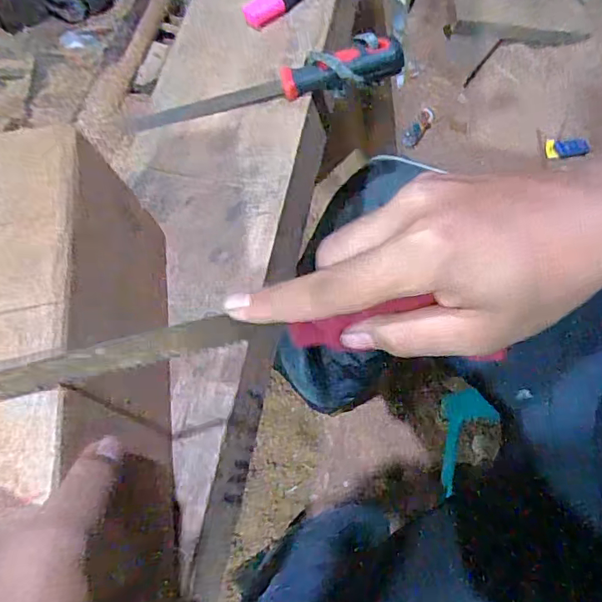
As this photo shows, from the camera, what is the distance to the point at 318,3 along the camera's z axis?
486 mm

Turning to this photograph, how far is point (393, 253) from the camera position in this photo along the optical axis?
0.594ft

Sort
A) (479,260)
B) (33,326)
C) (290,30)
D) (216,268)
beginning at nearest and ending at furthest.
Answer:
(479,260) → (33,326) → (216,268) → (290,30)

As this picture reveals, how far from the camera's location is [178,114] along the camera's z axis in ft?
1.510

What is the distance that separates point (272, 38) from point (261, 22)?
19 mm

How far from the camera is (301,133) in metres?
0.430

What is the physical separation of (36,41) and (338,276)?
162.2cm

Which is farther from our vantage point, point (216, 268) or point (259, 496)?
point (259, 496)

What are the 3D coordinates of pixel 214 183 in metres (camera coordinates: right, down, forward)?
(-0.061, -0.095, 0.424)

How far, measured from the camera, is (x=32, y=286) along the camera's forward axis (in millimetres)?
268

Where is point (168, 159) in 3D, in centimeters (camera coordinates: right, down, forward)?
(-10.2, -11.9, 44.8)

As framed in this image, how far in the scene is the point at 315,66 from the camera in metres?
0.425

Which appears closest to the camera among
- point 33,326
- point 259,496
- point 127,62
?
point 33,326

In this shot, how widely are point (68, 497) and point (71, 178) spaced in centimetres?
16.5

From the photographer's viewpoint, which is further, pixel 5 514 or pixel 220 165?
pixel 220 165

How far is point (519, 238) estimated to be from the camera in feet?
0.567

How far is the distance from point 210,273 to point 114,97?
3.367 feet

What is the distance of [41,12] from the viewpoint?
175.5 centimetres

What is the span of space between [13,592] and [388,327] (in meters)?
0.161

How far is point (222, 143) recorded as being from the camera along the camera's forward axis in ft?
1.451

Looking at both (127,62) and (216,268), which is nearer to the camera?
(216,268)

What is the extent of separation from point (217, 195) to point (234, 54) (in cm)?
14.9

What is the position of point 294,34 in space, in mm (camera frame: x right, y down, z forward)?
(3, -251, 478)
